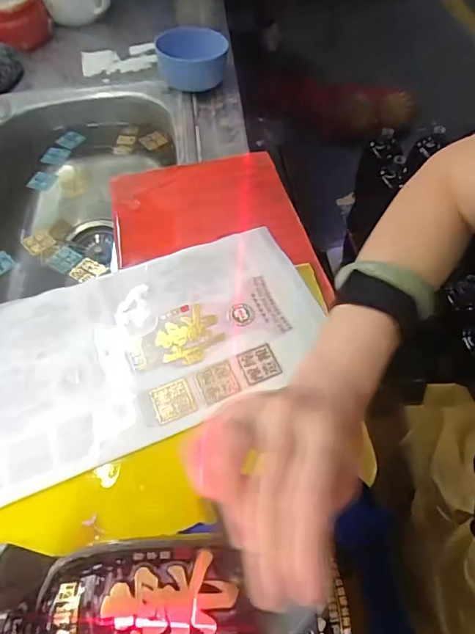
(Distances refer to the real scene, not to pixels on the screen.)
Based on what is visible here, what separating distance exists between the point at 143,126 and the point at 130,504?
62.5 centimetres

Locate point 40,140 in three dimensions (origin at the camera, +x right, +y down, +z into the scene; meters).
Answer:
(-0.319, -0.286, 0.744)

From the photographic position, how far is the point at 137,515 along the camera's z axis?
14.31 inches

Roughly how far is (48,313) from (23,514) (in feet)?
0.630

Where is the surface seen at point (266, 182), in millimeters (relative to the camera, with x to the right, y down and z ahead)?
(37, -173, 591)

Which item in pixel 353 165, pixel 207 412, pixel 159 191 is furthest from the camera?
pixel 353 165

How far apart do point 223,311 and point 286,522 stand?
284 millimetres

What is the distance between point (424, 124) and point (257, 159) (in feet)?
5.713

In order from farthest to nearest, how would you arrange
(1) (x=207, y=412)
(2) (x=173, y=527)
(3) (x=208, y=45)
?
(3) (x=208, y=45) → (1) (x=207, y=412) → (2) (x=173, y=527)

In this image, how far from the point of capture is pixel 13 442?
1.315 feet

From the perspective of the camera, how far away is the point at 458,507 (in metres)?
0.379

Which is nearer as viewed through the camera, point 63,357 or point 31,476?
point 31,476

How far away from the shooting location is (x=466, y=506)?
1.240 ft

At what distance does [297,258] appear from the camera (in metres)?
0.503

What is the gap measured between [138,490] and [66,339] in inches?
6.52

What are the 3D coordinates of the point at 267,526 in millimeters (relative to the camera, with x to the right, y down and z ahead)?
(14, 93, 204)

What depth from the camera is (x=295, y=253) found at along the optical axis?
508mm

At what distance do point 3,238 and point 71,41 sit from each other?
393mm

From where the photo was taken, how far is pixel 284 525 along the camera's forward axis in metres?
0.199

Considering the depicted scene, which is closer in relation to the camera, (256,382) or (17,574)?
(17,574)

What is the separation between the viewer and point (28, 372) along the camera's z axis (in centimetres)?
43.8

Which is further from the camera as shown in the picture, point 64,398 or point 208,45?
point 208,45

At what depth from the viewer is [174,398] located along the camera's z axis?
0.415 m
